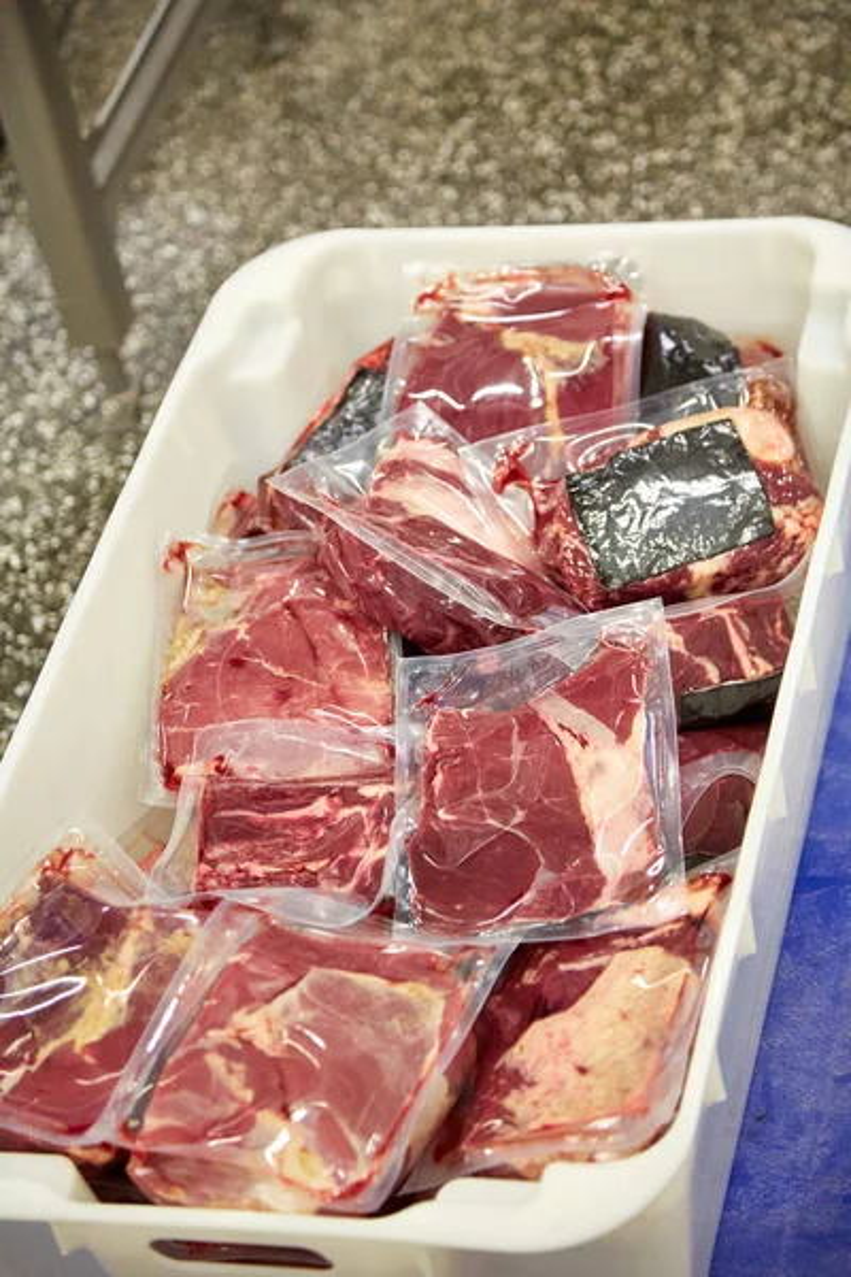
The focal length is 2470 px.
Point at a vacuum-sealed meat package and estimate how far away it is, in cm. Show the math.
Position in the image: (298, 1067)
Edges: (132, 1161), (503, 956)
Span in pixels = √((503 - 132)² + (1161 - 956)²) = 424 px
True span ≈ 23.2 cm
Distance from the camera = focal length · true span / span in pixels = 2470 · 23.2 / 424 = 135.2 cm
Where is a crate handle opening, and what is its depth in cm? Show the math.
Position in the image: (241, 1254)
Edges: (152, 1246), (332, 1265)
Span in pixels = √((332 - 152)² + (1265 - 1246)²) = 181 px
True span ≈ 10.0 cm
Distance from the camera = focal length · true span / span in pixels = 2470 · 10.0 / 181 = 136.5 cm
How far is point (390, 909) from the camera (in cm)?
149.0
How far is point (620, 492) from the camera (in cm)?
163.4
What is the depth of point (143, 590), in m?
1.704
